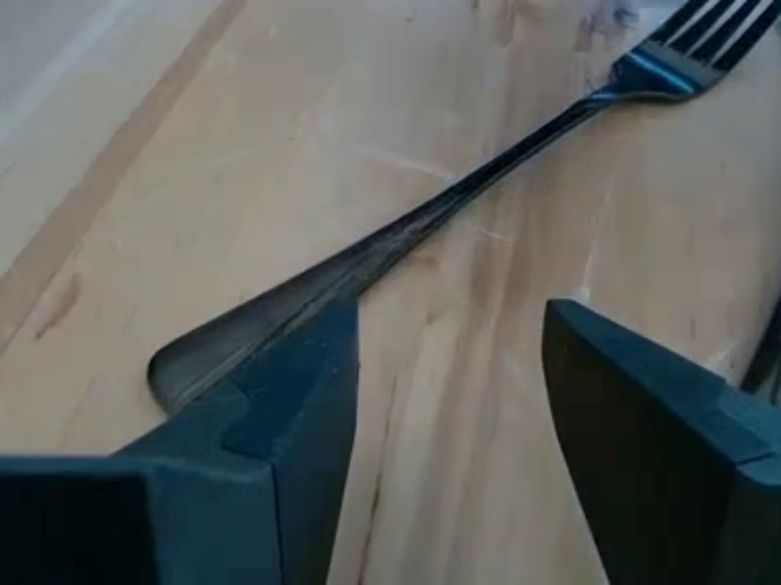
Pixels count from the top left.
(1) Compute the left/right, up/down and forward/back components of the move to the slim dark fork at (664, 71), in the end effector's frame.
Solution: Right by 6.9 centimeters, up by 3.1 centimeters, forward by 9.0 centimeters.
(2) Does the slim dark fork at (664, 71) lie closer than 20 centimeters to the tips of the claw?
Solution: Yes.
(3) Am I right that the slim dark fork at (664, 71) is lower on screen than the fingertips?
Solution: No.
